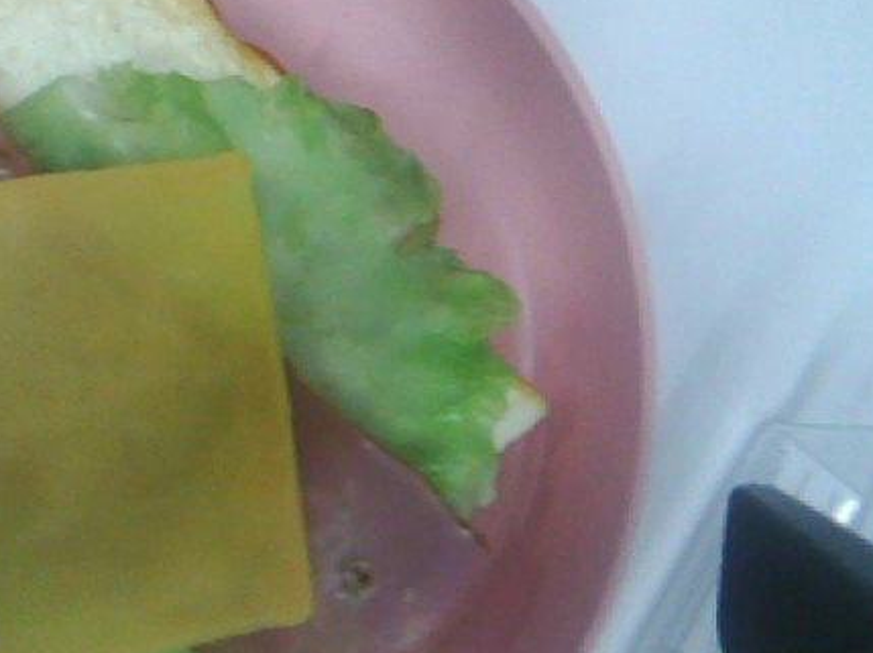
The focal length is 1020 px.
I'm teleoperating. How do I nudge the gripper in its own frame to get to the yellow cheese slice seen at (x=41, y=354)? I need it in inches. Format: JSON Count right and down and forward as positive. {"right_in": -1.7, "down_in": -0.5, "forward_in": 1.4}
How far left/right must the TCP travel to sit in line with the sandwich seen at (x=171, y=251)? I need it in inches. Format: JSON Positive means right. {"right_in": -1.0}
Along the approach direction, how far must the gripper still advance to reach the sandwich? I need it in inches. Format: JSON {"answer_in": 2.0}
How far above or below the gripper's pointing line does the sandwich sit in the in-hand camera? I need it in inches. Format: JSON Positive means down. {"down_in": -1.0}
